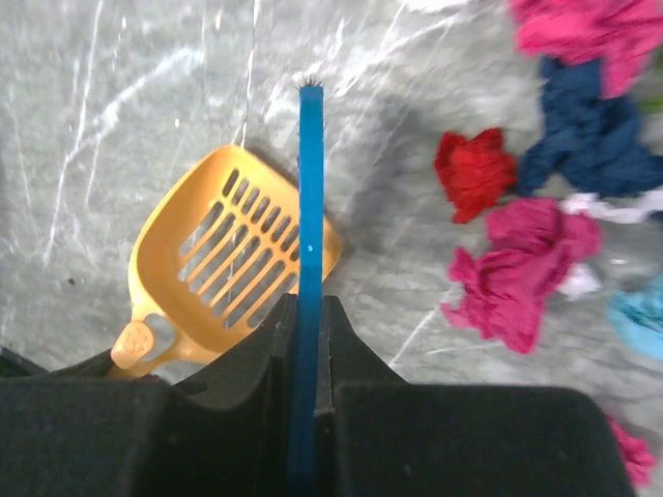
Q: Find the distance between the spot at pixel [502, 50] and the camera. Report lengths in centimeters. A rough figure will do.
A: Depth: 20 cm.
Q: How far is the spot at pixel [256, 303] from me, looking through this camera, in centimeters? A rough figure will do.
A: Its depth is about 29 cm.
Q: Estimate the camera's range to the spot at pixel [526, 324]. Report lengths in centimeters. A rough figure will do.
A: It's roughly 19 cm from the lens.
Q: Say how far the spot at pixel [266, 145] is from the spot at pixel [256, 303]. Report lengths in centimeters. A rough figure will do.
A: That's roughly 10 cm.
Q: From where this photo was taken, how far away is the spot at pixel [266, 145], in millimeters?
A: Approximately 269 mm.
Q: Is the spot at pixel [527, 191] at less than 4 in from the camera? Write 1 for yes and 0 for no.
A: 0
